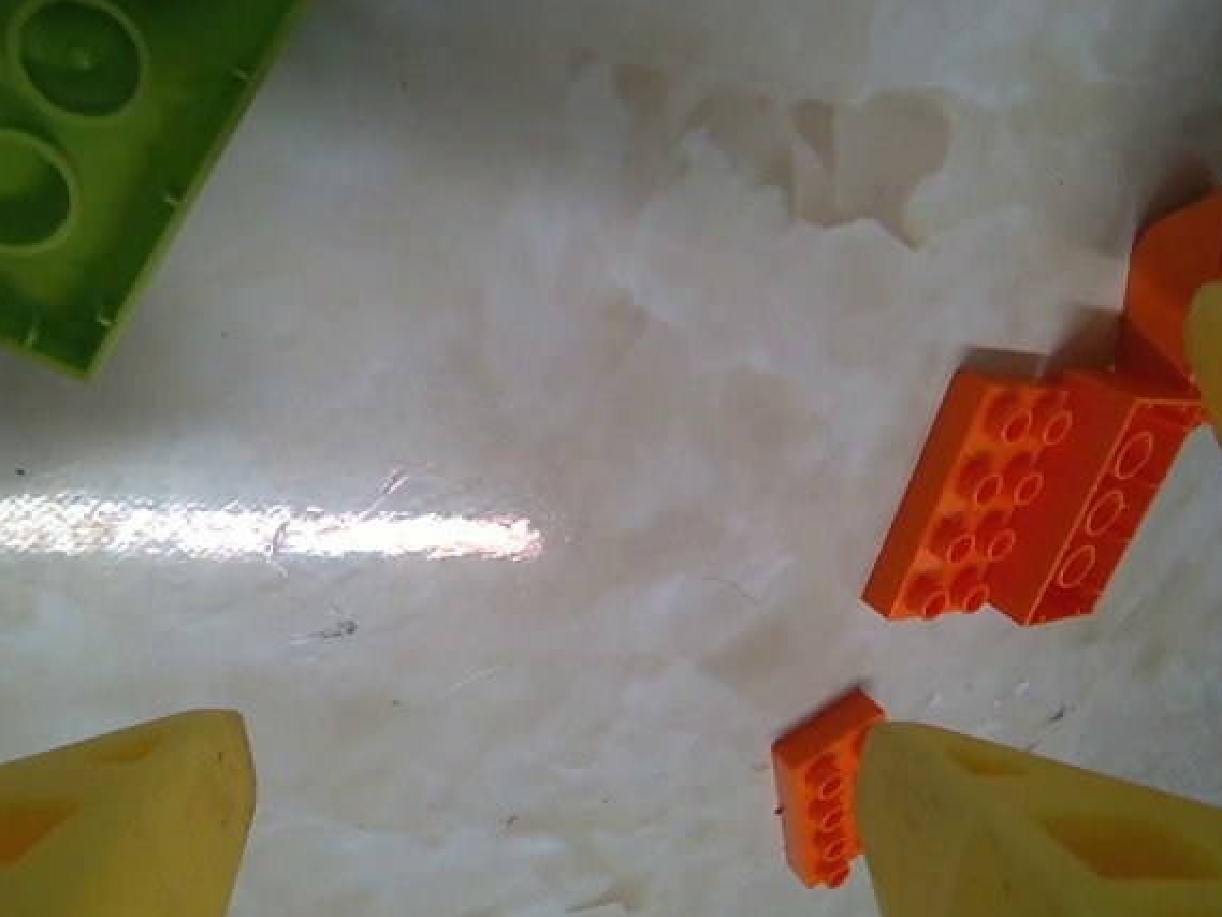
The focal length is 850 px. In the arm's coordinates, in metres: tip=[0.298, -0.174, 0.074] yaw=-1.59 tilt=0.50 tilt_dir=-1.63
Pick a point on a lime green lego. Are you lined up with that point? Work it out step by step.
Lime green lego: at (39, 108)
Where the gripper would land: (384, 509)
Gap right in the image: about -0.035 m
Gap up in the image: about 0.064 m
Image right, in the arm's axes = (cos(yaw), sin(yaw)) = (cos(-1.59), sin(-1.59)) = (-0.019, -1.000)
Image up, in the arm's axes = (-sin(yaw), cos(yaw)) = (1.000, -0.019)
Move = gap right * image right + gap up * image up = -0.035 * (-0.019, -1.000) + 0.064 * (1.000, -0.019) = (0.065, 0.034) m
Target = tip + move = (0.298, -0.174) + (0.065, 0.034) = (0.363, -0.140) m
Length of the move = sqrt(0.065^2 + 0.034^2) = 0.073 m
Lined up (within 0.02 m)? 0.073 >= 0.02, so no
